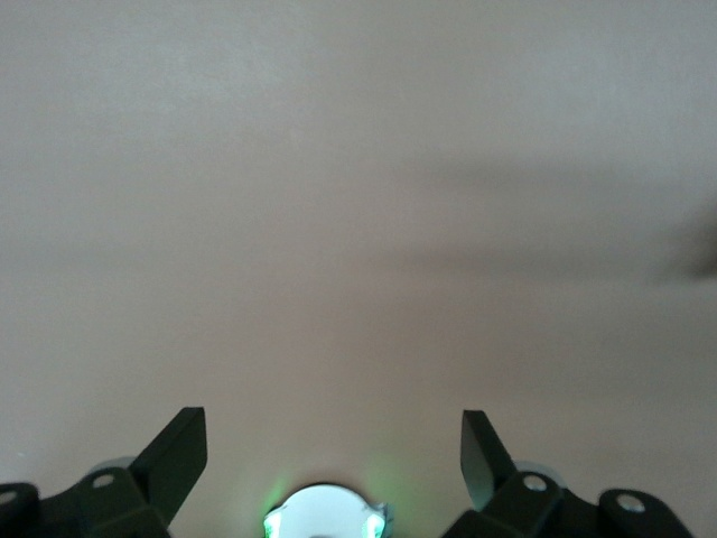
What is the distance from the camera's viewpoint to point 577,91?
477 mm

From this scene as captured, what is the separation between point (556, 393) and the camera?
1.944 feet

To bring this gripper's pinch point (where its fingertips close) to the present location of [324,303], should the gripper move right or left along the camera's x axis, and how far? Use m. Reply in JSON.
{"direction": "left", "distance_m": 0.037}

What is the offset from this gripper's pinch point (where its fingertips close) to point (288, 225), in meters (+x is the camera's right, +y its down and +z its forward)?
(-0.077, -0.119, 0.350)

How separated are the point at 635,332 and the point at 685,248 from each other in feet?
0.395

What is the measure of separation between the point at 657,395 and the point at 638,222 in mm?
253

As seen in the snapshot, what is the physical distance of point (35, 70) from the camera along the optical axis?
0.460 meters

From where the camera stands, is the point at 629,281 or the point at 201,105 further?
the point at 629,281

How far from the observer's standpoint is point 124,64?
1.501 ft

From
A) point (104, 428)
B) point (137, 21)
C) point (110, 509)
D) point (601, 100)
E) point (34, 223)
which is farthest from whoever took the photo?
point (104, 428)

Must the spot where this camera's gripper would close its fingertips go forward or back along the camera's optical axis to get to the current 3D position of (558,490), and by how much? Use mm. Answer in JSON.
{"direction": "back", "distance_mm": 61}

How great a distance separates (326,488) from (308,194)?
0.427 m

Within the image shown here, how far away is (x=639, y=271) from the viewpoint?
54.1 centimetres

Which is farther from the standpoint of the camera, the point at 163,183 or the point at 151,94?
the point at 163,183

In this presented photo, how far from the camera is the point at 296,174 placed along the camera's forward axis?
0.495 metres

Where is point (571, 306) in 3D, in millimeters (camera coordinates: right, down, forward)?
(269, 42, 553)

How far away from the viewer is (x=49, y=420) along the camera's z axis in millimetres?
604

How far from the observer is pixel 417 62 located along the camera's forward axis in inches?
18.25

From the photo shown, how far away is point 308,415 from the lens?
59.9 cm

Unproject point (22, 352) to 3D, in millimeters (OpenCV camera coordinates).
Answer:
(-448, 104, 569)

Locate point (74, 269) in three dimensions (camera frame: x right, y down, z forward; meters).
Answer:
(-0.355, -0.005, 0.532)

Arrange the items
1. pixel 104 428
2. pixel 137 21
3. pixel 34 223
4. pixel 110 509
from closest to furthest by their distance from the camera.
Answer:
pixel 110 509
pixel 137 21
pixel 34 223
pixel 104 428

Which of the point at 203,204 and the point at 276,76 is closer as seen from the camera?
the point at 276,76

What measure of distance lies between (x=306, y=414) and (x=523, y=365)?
0.302m

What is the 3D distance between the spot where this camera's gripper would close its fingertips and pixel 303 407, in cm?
45.3

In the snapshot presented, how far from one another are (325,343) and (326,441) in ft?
0.507

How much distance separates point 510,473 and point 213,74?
0.480m
